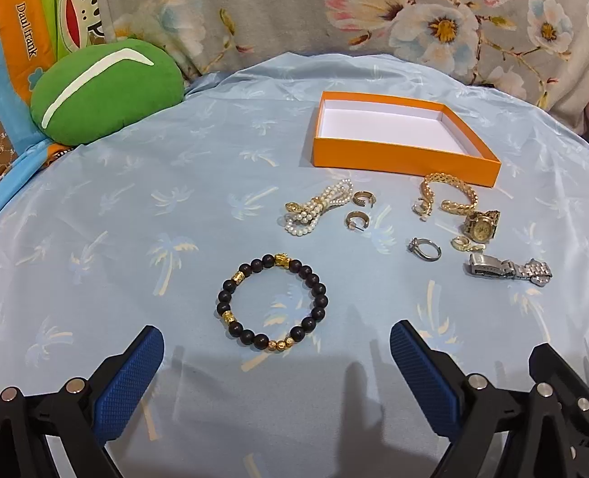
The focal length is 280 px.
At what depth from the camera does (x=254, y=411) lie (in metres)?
0.113

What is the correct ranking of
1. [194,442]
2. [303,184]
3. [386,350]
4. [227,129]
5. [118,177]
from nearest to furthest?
[194,442]
[386,350]
[303,184]
[118,177]
[227,129]

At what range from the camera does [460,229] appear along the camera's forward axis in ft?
0.664

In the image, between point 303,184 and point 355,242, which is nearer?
point 355,242

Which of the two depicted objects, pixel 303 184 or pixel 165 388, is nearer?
pixel 165 388

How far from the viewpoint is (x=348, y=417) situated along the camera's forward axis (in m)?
0.109

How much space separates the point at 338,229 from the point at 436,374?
141 mm

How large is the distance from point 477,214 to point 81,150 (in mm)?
588

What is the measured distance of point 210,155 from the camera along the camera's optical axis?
307mm

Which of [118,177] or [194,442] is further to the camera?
[118,177]

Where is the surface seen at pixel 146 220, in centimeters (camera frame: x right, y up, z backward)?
(-13.1, 1.7, -22.2)

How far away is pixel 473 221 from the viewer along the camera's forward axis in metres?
0.188

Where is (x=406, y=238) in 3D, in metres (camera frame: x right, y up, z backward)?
(0.083, 0.001, -0.196)

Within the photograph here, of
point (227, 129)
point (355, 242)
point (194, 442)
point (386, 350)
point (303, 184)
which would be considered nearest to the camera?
point (194, 442)

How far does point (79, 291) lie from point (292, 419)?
178mm

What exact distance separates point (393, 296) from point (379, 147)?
0.154 meters

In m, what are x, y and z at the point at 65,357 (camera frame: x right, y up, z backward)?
(-0.148, -0.077, -0.124)

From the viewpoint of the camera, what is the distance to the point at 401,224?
0.208m

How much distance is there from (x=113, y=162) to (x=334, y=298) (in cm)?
35.2

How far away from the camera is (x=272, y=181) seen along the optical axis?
0.844ft

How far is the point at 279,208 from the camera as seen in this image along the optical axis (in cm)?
22.5

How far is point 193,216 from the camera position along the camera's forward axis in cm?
22.2

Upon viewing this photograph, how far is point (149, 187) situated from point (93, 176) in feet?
0.424
